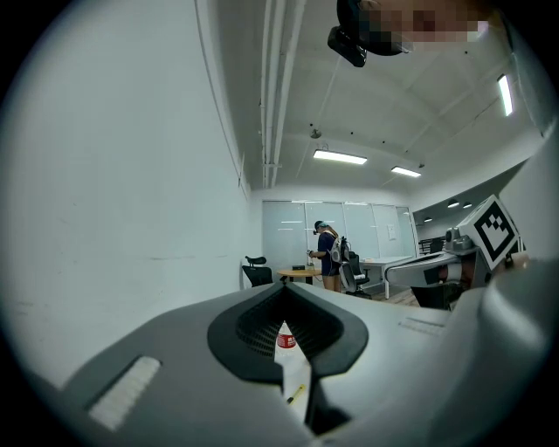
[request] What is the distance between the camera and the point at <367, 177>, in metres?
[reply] 3.601 metres.
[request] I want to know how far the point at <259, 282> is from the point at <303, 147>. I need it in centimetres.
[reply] 297.2 centimetres.
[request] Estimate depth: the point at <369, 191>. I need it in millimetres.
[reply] 3524 millimetres.
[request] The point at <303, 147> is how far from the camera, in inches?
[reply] 111.7 inches.
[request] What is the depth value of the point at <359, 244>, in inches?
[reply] 122.9 inches.
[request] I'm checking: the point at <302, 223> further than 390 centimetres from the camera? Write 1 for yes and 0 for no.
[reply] 0
